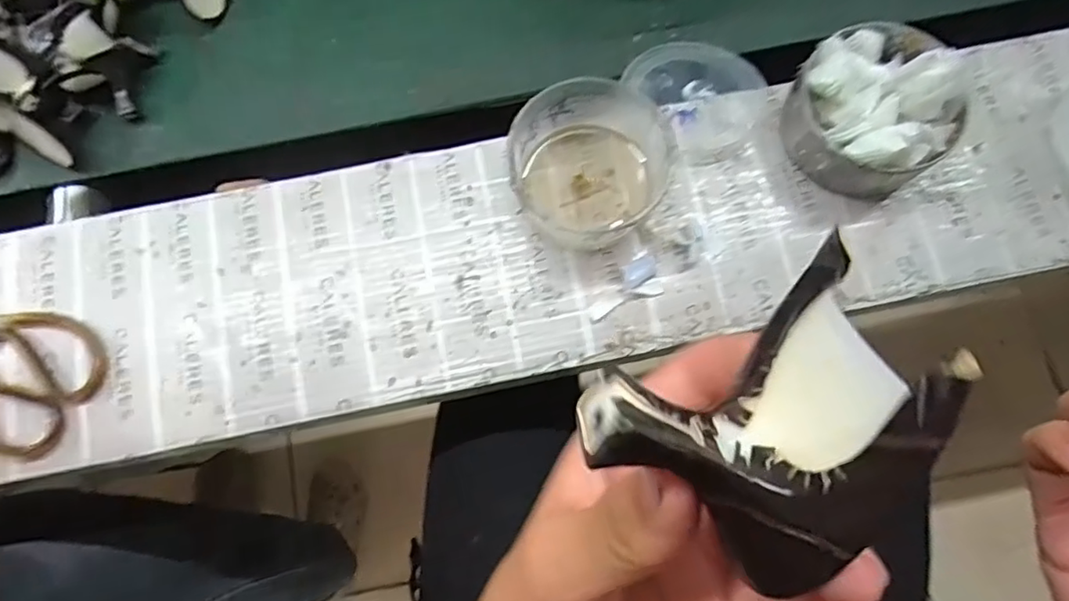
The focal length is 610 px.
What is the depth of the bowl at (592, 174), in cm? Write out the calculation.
Opposite edges: (590, 77), (590, 250)
Actual size ≈ 13.1 cm
Size in pixels = 250 − 77 = 173 px
Distance from the camera = focal length × actual size ÷ size in pixels = 610 × 13.1 ÷ 173 = 46.2 cm
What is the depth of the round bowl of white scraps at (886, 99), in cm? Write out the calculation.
Opposite edges: (781, 114), (966, 112)
Actual size ≈ 13.8 cm
Size in pixels = √((966 − 781)² + (114 − 112)²) = 185 px
Distance from the camera = focal length × actual size ÷ size in pixels = 610 × 13.8 ÷ 185 = 45.5 cm
